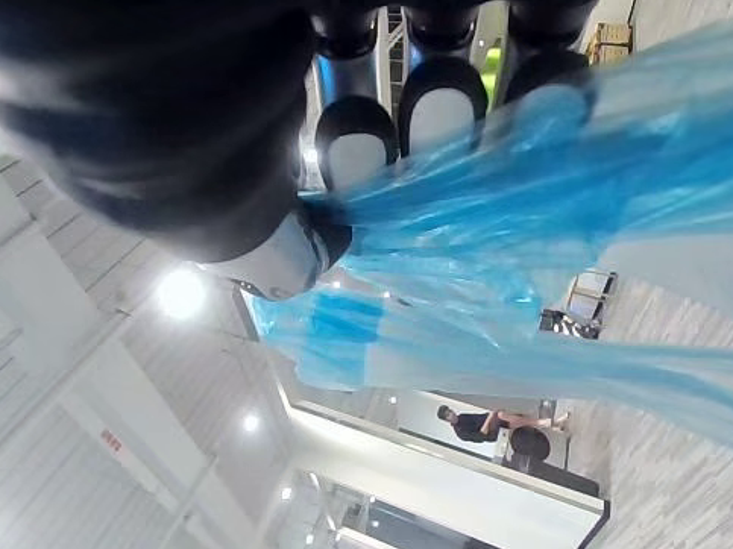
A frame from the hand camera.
The estimated depth of pixel (471, 203) from the camera is 10 centimeters.
The distance between the lens and pixel (717, 34) is 10 centimeters.
From the viewpoint of this photo, pixel (402, 231) is 11 centimeters away.
The camera sees pixel (375, 149) at a depth of 10 centimeters.
